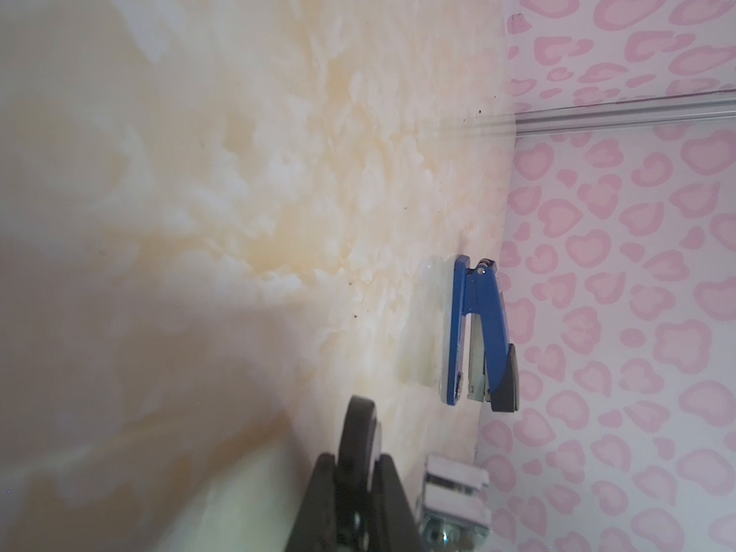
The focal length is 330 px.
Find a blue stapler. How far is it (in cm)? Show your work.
Location: (478, 297)
Endpoints: (480, 401), (492, 261)
Size in pixels = √((492 − 480)² + (401 − 261)²) = 141 px
Real size ≈ 13.9 cm
Distance from the camera = focal length × real size / size in pixels = 330 × 13.9 / 141 = 32.5 cm
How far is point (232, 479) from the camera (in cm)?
9.3
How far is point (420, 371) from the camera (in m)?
0.249
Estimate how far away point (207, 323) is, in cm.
8.0
